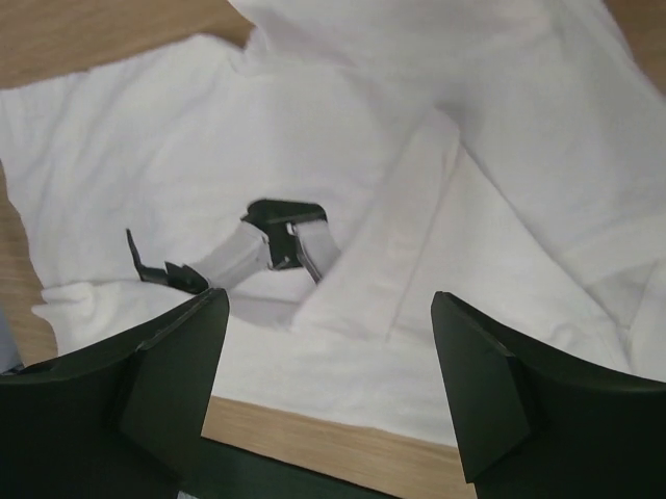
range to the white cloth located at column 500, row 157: 24 centimetres
